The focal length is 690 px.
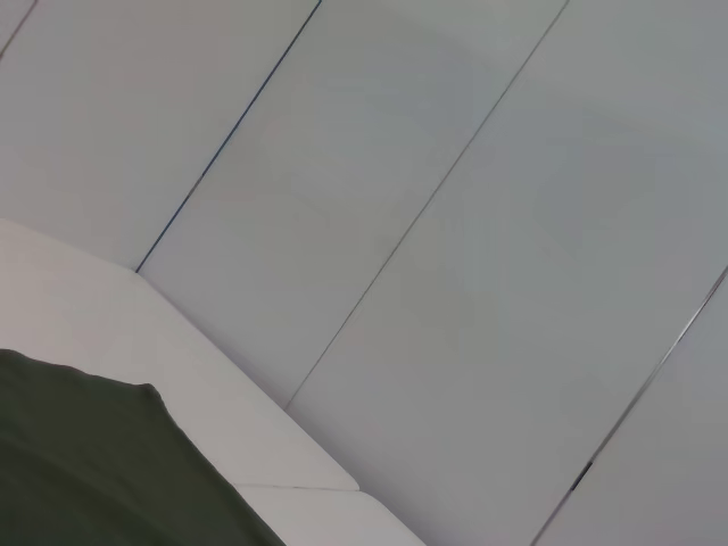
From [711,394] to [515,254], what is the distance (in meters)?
0.296

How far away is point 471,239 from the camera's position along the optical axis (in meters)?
0.998

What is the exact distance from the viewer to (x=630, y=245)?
90.3 cm

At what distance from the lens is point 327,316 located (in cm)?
106.3

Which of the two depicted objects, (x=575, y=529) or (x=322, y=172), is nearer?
(x=575, y=529)

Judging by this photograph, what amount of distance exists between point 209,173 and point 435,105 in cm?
41.0

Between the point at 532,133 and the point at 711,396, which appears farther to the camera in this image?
the point at 532,133

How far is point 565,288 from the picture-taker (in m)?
0.924

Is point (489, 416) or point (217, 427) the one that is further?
point (489, 416)

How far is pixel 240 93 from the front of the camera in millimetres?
1181

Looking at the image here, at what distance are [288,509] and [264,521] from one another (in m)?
0.064

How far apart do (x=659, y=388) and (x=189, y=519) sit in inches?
22.92

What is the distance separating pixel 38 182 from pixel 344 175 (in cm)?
45.1

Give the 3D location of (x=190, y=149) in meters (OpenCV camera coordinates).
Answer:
(-0.279, -0.216, 1.169)

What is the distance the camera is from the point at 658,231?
2.933ft

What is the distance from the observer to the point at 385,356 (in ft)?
3.303

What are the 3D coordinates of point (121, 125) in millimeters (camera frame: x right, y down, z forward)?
(-356, -231, 1056)

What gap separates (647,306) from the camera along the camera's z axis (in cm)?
87.5

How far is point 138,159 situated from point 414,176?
440 millimetres

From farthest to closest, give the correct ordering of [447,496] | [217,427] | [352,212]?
[352,212] → [447,496] → [217,427]

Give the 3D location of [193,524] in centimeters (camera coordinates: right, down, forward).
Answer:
(-12.4, 18.9, 53.4)

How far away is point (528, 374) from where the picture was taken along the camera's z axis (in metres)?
0.915

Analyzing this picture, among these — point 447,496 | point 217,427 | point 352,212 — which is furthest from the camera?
point 352,212
